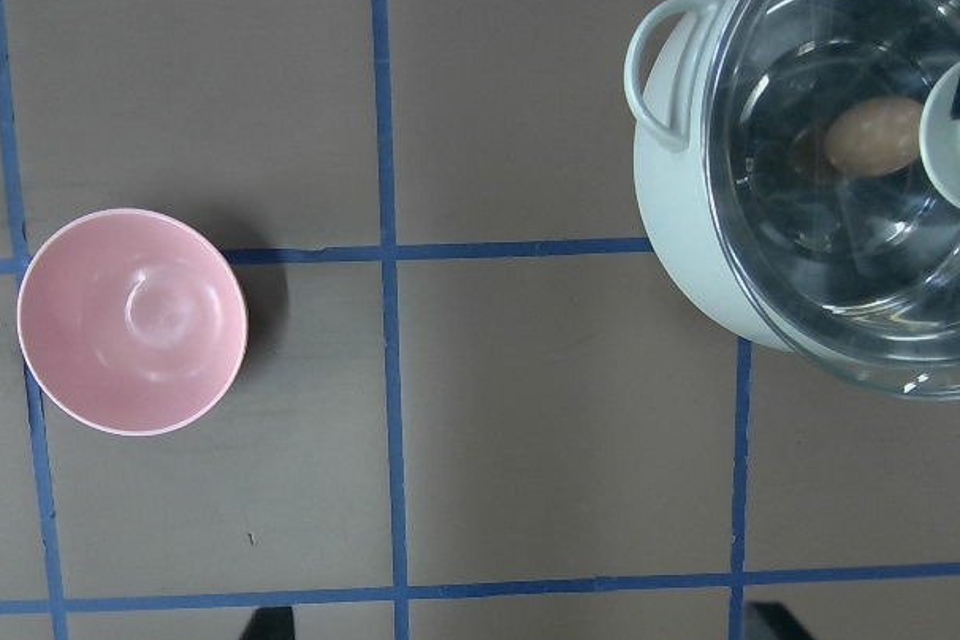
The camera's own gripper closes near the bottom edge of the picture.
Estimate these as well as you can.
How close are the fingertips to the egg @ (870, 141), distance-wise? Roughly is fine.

Around 38 centimetres.

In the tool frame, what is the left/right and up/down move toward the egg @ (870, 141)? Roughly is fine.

Right by 22 centimetres, up by 15 centimetres.

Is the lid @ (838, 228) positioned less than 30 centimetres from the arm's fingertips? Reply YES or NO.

NO.

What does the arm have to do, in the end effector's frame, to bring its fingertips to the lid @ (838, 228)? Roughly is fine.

Right by 22 centimetres, up by 11 centimetres, forward by 30 centimetres.

